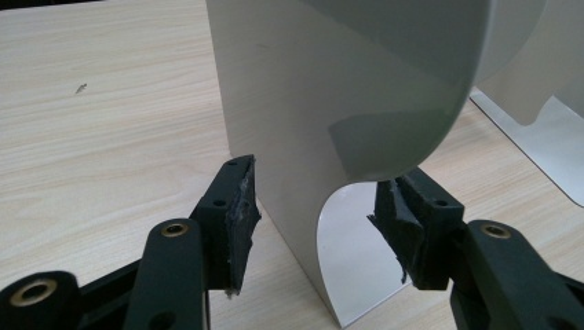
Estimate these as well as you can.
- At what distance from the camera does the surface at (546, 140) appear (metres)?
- 0.249 metres
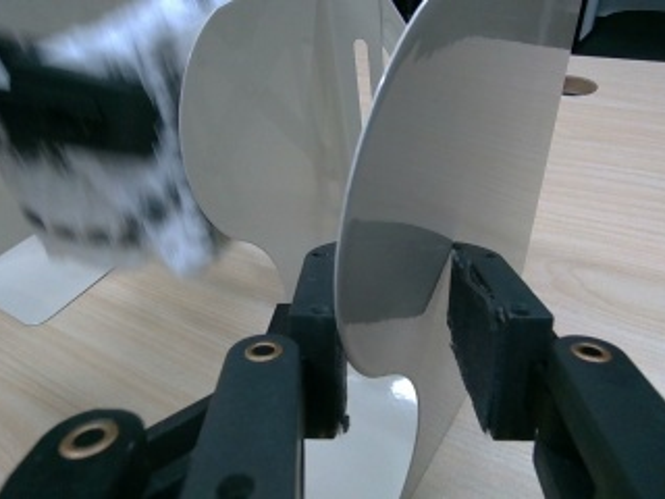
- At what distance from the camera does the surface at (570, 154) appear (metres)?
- 0.333 metres
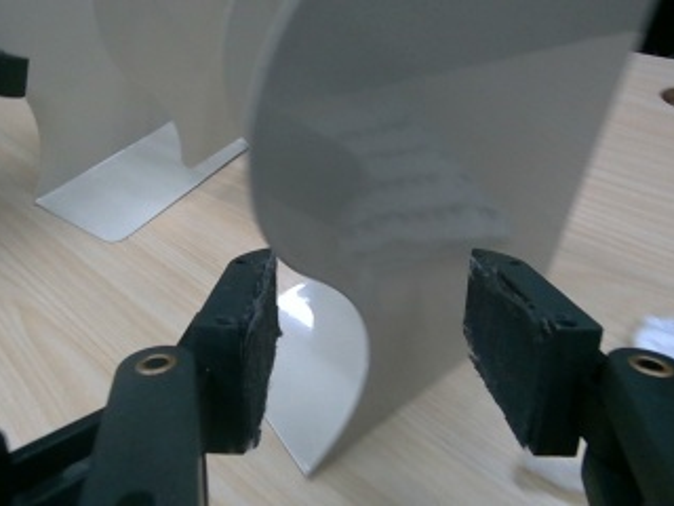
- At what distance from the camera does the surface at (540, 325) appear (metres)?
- 0.073 metres
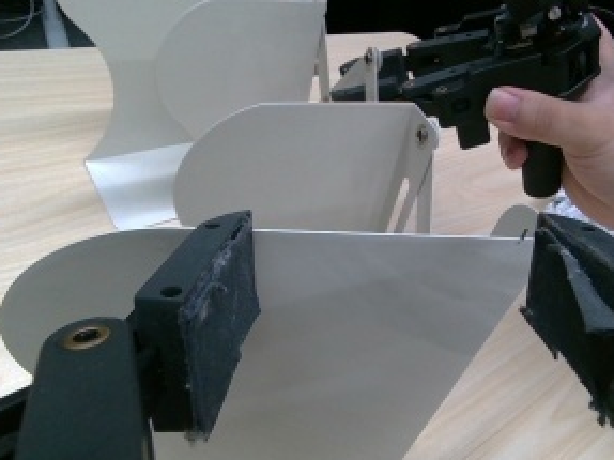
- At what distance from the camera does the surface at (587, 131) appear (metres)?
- 0.205 metres
